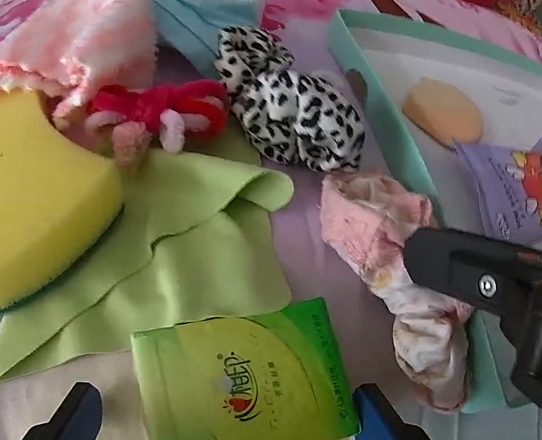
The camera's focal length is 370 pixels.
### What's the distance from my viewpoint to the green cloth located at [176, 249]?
Approximately 13 cm.

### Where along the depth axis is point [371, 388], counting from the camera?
Somewhere near 10 cm.

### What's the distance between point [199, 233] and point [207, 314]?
The distance is about 4 cm.

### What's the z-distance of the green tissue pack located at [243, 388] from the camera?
Estimated at 10 cm.

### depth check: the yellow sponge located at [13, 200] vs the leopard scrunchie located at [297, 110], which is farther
The more distant is the leopard scrunchie.

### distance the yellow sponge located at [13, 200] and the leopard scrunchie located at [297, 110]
Looks like 10 cm.

